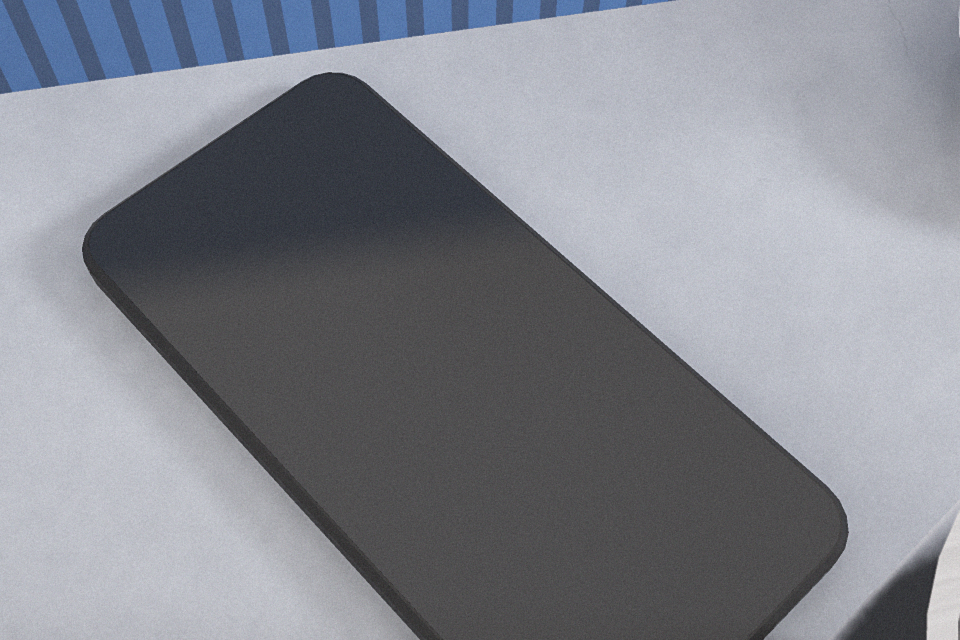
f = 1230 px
What's the z-distance of the spot at (x=742, y=43) from the camera?
Options: 29.9 centimeters | 14.9 centimeters
Answer: 29.9 centimeters
Check if the spot at (x=438, y=181) is closer to camera than the spot at (x=669, y=519).
Options: Yes | No
Answer: No
How far from the camera would you say the spot at (x=45, y=186) is?
Options: 45.0 centimeters | 27.6 centimeters
Answer: 27.6 centimeters
Is the phone at (x=456, y=389) at less than 50 centimeters from the camera?
Options: No | Yes
Answer: Yes
Estimate how far from the lens the spot at (x=819, y=270) is.
Options: 26.6 centimeters | 55.5 centimeters | 115.8 centimeters
Answer: 26.6 centimeters
The spot at (x=285, y=374): more than 10 centimeters from the lens or not?
Options: Yes | No
Answer: Yes
Estimate the camera's range to the spot at (x=375, y=533).
Options: 40.8 centimeters | 22.7 centimeters
Answer: 22.7 centimeters
